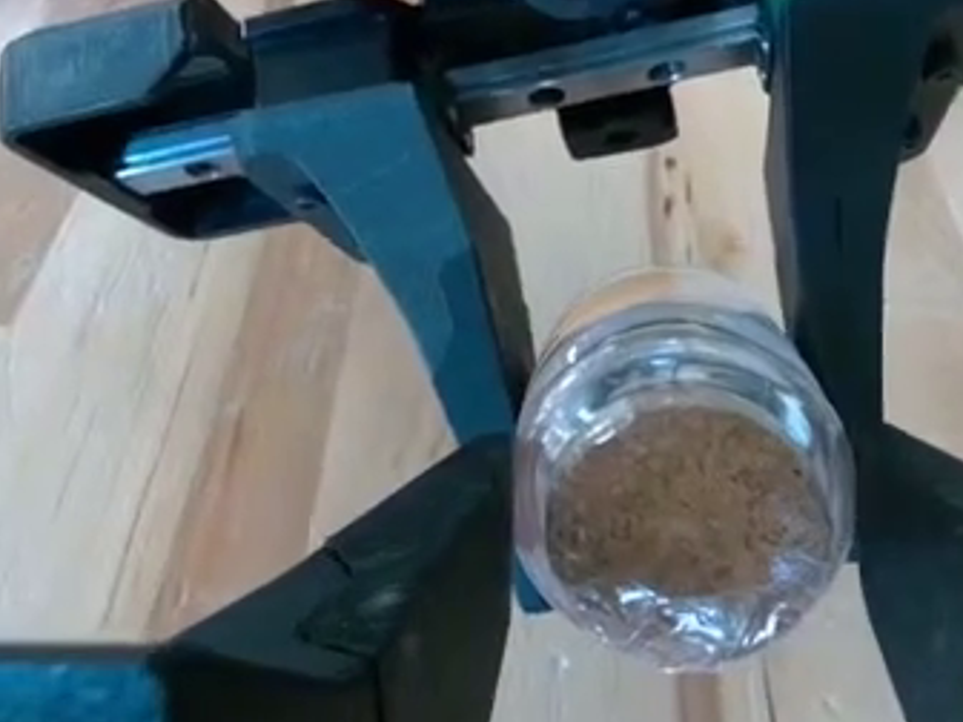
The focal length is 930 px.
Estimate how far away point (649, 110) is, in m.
0.165
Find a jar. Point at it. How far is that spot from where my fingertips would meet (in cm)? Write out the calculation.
Where the fingertips would meet: pixel (677, 466), depth ≈ 11.0 cm
Jar: pixel (683, 456), depth ≈ 9.5 cm
Forward = object depth − fingertip depth = 9.5 − 11.0 = -1.5 cm
Right of the fingertips ≈ -0.1 cm
Down from the fingertips ≈ -0.3 cm
Distance = √(forward² + right² + down²) = √((-1.5)² + (-0.1)² + (-0.3)²) = 1.5 cm
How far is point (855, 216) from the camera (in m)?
0.129
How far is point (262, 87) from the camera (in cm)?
13.2
